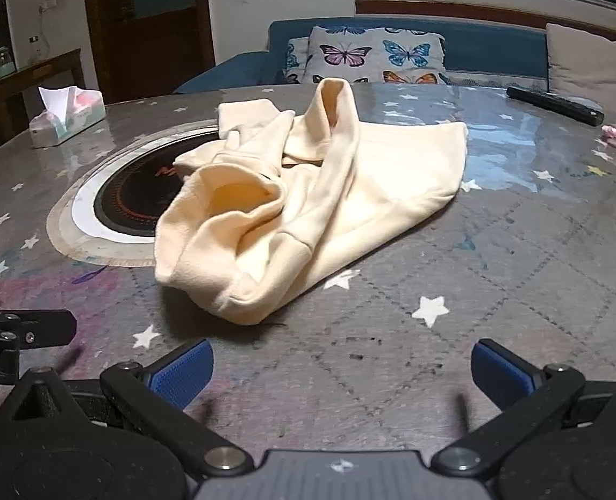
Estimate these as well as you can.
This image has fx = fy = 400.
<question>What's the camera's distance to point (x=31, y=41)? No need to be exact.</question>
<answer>~200 centimetres.</answer>
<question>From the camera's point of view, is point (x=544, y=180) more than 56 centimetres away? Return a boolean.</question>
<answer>False</answer>
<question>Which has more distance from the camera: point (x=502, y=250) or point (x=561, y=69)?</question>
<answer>Point (x=561, y=69).</answer>
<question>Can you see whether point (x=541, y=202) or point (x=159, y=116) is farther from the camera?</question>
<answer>Point (x=159, y=116).</answer>
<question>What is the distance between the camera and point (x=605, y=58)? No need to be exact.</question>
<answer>~135 centimetres.</answer>
